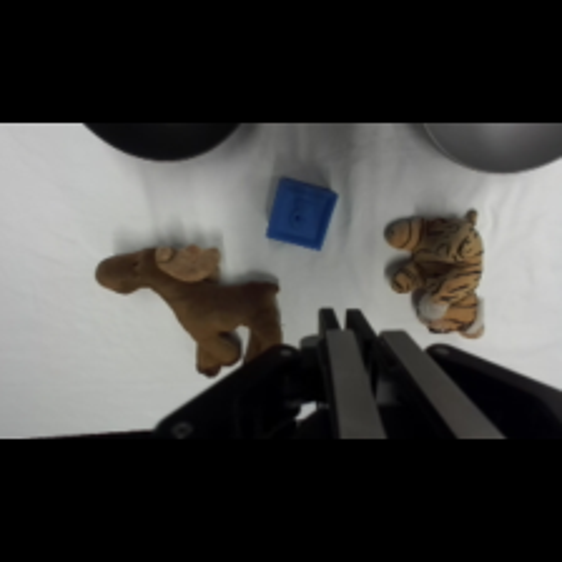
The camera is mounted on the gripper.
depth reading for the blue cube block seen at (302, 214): 28.9 centimeters.
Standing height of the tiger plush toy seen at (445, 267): 7.7 centimeters.
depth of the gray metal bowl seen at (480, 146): 30.3 centimeters.
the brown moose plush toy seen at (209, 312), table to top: 6.0 centimeters.
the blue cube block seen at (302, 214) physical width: 5.5 centimeters.
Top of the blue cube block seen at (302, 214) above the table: 5.0 centimeters.
